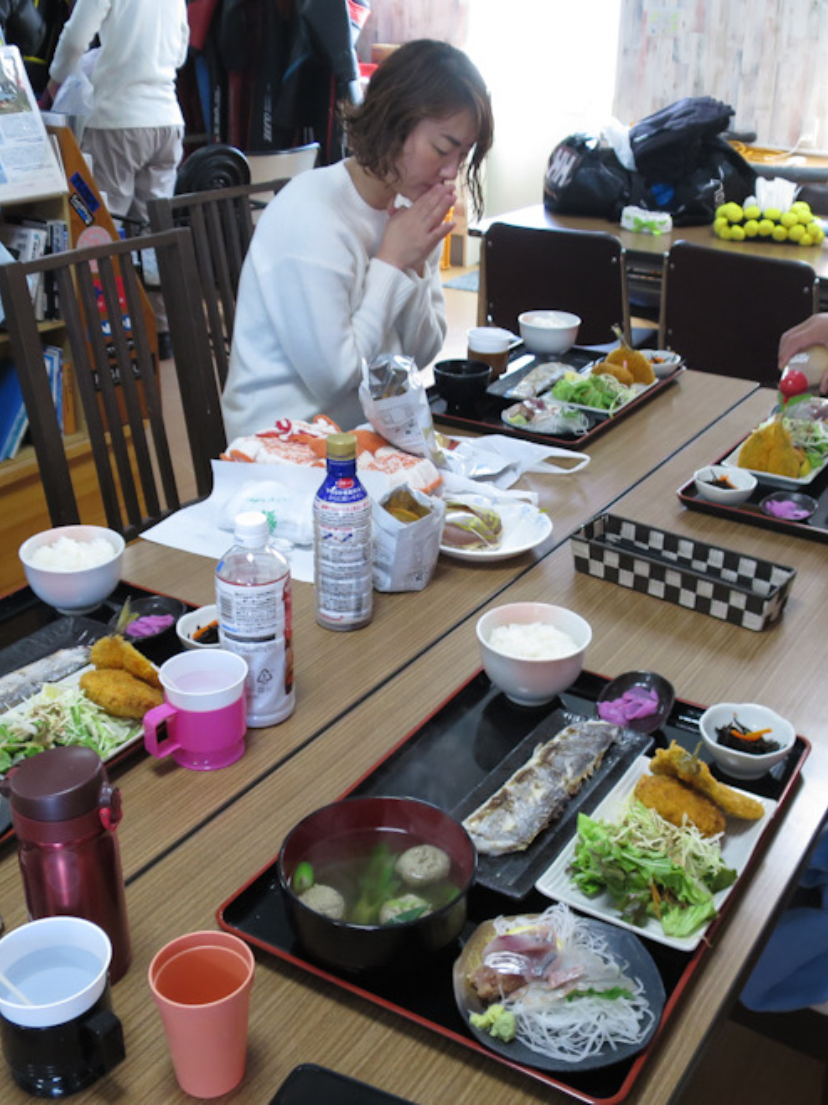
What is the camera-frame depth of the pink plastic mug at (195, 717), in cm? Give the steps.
Edges: (194, 649), (195, 770)
True span across the view ~ 11.6 cm
Span in pixels = sqrt((195 - 194)**2 + (770 - 649)**2) = 121 px
Focal length ~ 1130 px
Depth = focal length * true span / span in pixels = 1130 * 11.6 / 121 = 108.3 cm
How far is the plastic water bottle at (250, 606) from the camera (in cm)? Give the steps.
Edges: (250, 510), (258, 727)
True span across the view ~ 21.5 cm
Span in pixels = sqrt((258 - 250)**2 + (727 - 510)**2) = 217 px
Depth = focal length * true span / span in pixels = 1130 * 21.5 / 217 = 112.0 cm
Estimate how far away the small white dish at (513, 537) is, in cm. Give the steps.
Edges: (453, 557), (545, 512)
True span across the view ~ 14.2 cm
Span in pixels = sqrt((545 - 453)**2 + (557 - 512)**2) = 102 px
Depth = focal length * true span / span in pixels = 1130 * 14.2 / 102 = 157.3 cm
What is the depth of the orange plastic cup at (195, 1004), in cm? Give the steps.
Edges: (201, 930), (201, 1099)
True span across the view ~ 11.4 cm
Span in pixels = 1099 - 930 = 169 px
Depth = focal length * true span / span in pixels = 1130 * 11.4 / 169 = 76.2 cm
